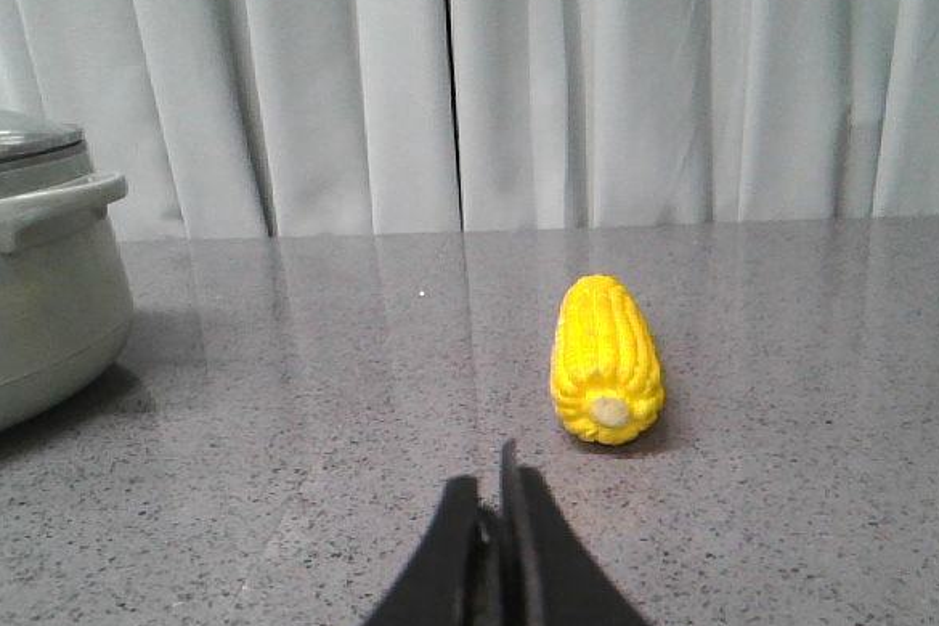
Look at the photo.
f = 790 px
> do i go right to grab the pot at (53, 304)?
no
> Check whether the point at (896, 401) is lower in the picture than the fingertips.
no
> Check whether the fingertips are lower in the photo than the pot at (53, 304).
yes
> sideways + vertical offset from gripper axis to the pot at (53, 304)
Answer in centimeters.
21.6 centimetres left / 6.1 centimetres down
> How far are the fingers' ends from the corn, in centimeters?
approximately 23.6 centimetres
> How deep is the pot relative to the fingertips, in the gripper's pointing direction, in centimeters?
approximately 27.2 centimetres
